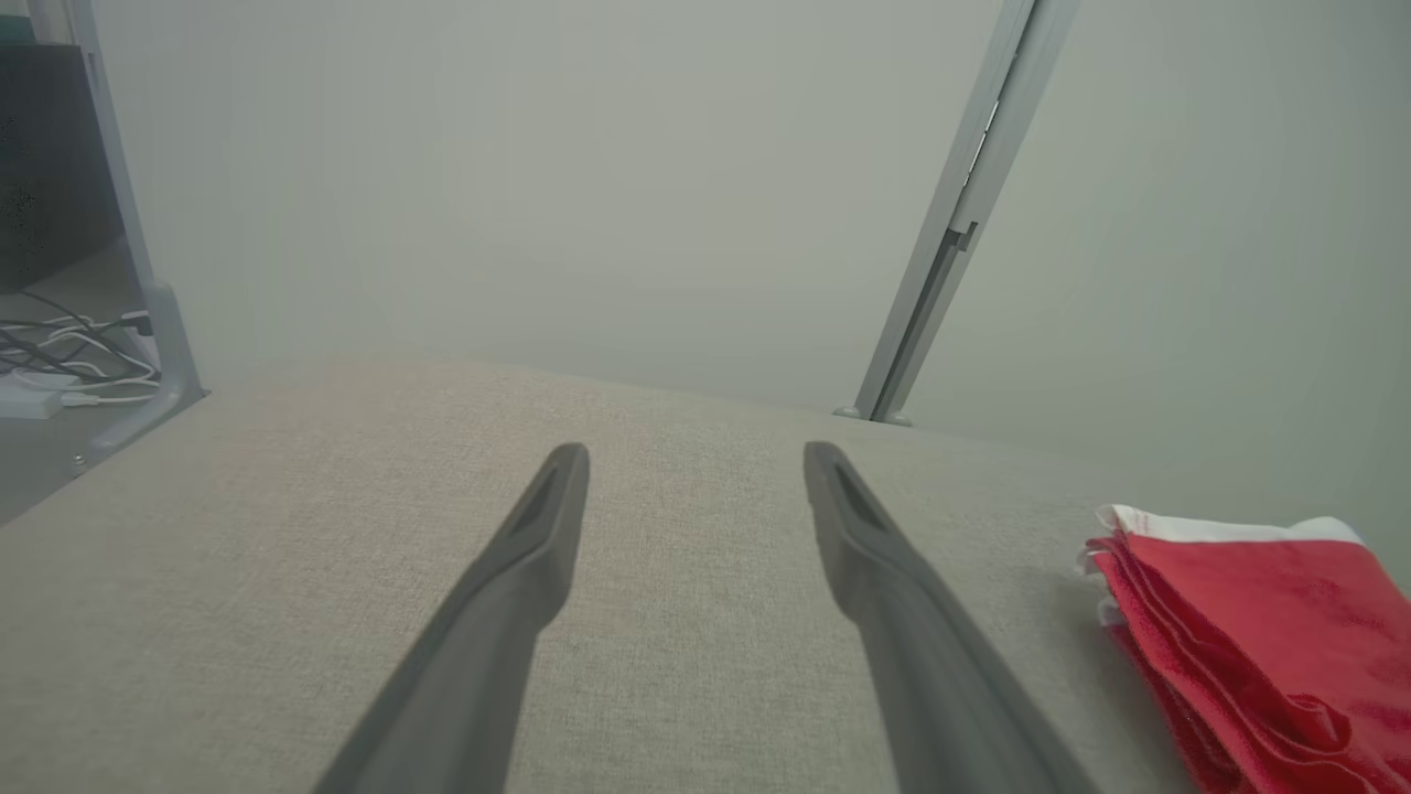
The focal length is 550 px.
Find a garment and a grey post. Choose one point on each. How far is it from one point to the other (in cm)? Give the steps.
Garment: pixel (1268, 629), depth: about 20.5 cm
Grey post: pixel (939, 217), depth: about 59.1 cm
Offset in the image plane: about 28.4 cm
Depth offset = 59.1 - 20.5 = 38.6 cm
Total distance = sqrt(offset in the image plane^2 + depth offset^2) = sqrt(28.4^2 + 38.6^2) = 47.9 cm
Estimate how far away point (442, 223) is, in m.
0.61
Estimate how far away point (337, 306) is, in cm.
67.2
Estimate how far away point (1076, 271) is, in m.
0.60
